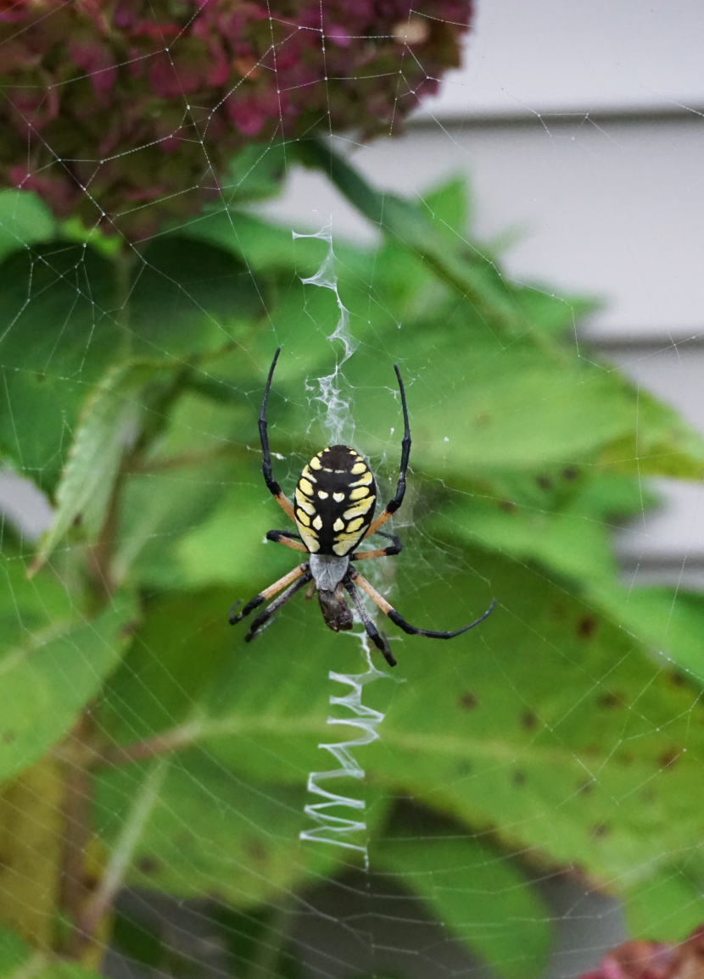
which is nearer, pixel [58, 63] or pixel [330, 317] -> pixel [58, 63]
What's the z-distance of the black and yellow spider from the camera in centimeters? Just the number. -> 15.5
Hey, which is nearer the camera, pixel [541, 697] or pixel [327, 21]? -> pixel [327, 21]
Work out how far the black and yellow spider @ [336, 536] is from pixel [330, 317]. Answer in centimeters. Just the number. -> 2.9
